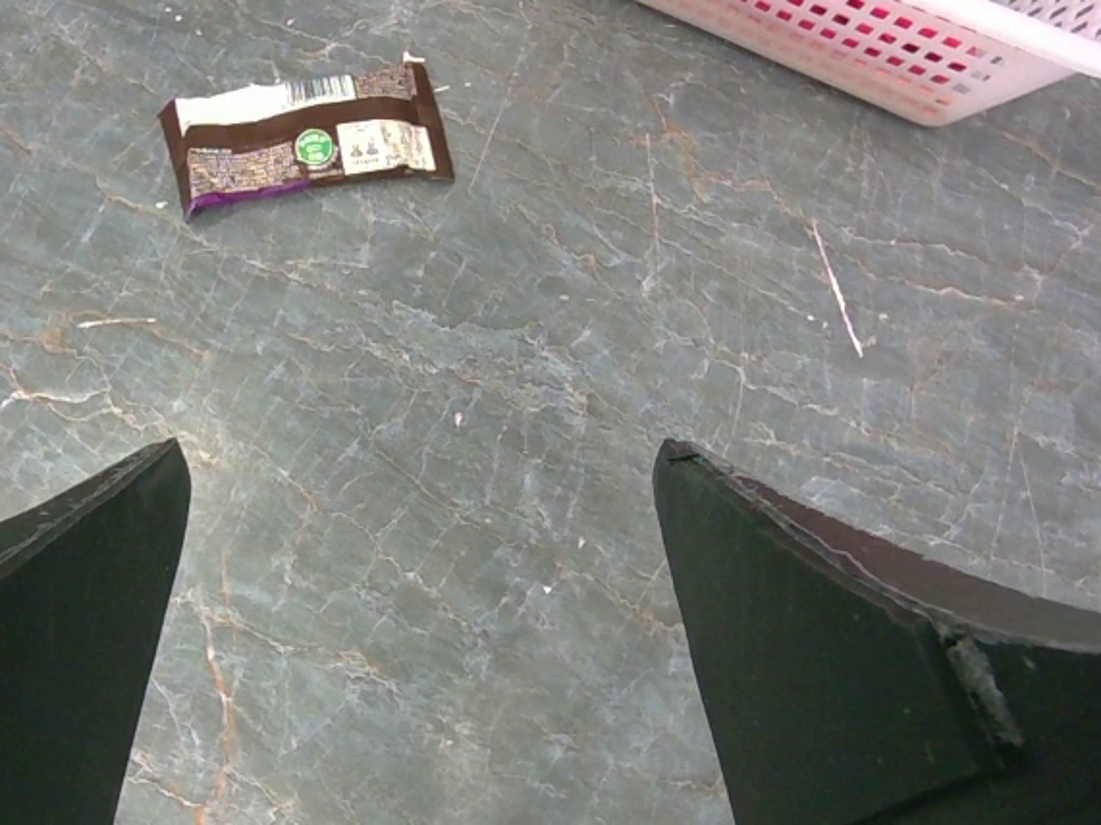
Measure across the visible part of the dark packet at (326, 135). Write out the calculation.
Actual size ≈ 12.6 cm
Opposite edges: (171, 160), (440, 118)
Apparent size = sqrt((440 - 171)^2 + (160 - 118)^2) = 272 px
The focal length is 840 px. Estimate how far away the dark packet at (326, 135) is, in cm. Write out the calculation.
Depth = focal length * actual size / apparent size = 840 * 12.6 / 272 = 38.9 cm
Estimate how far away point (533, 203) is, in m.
0.391
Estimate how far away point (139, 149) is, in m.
0.391
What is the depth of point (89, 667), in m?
0.106
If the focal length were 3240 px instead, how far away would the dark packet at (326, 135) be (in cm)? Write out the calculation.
Depth = focal length * actual size / apparent size = 3240 * 12.6 / 272 = 150.1 cm
